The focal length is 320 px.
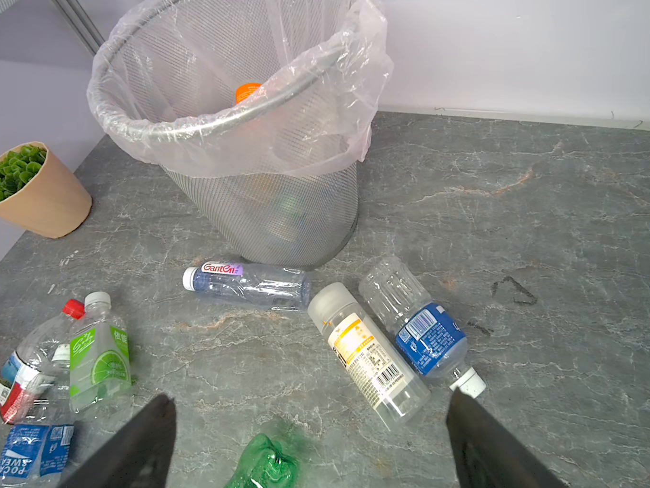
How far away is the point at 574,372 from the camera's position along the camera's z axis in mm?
365

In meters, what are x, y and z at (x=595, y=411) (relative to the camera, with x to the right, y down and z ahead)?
(0.275, 0.158, 0.347)

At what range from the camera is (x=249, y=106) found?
0.218m

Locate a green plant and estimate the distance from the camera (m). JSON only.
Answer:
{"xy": [15, 173], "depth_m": 0.513}

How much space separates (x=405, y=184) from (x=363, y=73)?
0.298 m

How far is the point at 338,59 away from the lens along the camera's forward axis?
9.09 inches

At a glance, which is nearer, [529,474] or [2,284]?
[529,474]

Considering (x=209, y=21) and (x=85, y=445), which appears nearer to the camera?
(x=209, y=21)

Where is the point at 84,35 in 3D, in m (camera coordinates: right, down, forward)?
(-0.548, -0.442, 0.682)

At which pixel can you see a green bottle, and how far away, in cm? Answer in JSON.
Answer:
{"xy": [254, 479], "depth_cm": 31.9}

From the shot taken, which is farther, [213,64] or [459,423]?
[213,64]

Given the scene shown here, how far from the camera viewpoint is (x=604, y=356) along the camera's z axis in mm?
368

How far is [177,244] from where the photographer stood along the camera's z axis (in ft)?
1.769

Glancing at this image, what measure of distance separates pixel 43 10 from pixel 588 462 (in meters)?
1.097

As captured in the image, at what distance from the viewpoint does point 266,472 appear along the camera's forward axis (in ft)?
1.061

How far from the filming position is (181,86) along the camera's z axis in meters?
0.397

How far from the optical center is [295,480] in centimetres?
33.2

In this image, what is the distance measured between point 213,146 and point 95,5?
28.15 inches

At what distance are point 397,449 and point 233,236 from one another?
0.952 feet

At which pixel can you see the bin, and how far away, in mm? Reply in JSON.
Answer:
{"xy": [269, 212], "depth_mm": 335}
